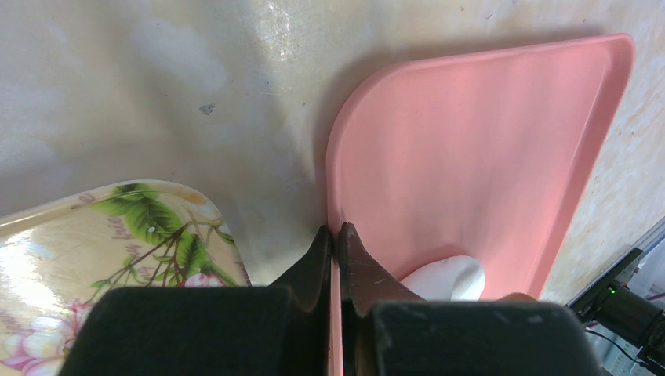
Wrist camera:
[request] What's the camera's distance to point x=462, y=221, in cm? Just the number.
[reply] 20.9
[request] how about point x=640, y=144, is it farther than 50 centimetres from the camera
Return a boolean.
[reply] false
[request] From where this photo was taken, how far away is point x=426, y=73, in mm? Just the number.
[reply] 141
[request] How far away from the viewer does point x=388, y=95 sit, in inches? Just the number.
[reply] 5.3
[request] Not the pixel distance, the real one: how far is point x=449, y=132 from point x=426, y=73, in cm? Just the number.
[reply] 3.7
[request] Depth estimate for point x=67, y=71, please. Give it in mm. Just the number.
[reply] 83
